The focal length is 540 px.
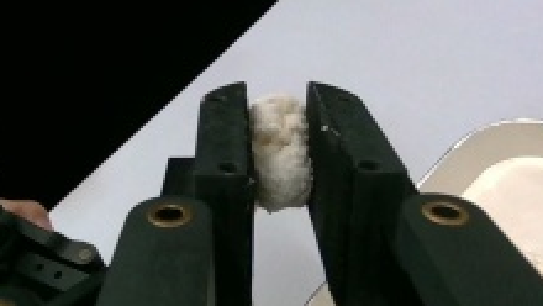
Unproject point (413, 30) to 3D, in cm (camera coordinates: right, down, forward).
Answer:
(9.7, -8.4, 36.9)

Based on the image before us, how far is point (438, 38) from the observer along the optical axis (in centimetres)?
34.7

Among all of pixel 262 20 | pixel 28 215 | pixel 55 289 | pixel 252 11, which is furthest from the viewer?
pixel 252 11

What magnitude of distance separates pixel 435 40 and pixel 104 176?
1.066ft

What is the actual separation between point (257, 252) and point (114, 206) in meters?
0.189

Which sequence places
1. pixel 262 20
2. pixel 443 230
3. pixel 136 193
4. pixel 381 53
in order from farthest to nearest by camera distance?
pixel 262 20 > pixel 136 193 > pixel 381 53 > pixel 443 230

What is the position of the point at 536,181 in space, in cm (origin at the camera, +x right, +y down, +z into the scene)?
(11.1, 1.1, 23.7)

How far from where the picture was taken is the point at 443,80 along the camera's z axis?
31.8 cm

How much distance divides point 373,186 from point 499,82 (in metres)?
0.240

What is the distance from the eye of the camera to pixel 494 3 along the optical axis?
33.5 centimetres

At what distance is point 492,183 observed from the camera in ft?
0.817

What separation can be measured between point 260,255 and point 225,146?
23.7 cm

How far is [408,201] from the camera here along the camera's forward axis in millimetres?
76

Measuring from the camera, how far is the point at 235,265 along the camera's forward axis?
3.11 inches

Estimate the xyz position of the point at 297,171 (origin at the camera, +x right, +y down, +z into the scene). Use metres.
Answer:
(0.004, 0.003, 0.094)

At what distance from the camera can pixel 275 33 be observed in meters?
0.507

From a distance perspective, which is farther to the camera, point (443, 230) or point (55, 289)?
point (55, 289)

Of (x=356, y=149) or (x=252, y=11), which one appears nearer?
(x=356, y=149)

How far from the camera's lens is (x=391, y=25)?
15.39 inches

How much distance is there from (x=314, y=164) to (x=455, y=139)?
20.5cm

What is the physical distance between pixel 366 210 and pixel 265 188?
21 millimetres

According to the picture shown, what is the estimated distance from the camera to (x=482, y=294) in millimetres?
58
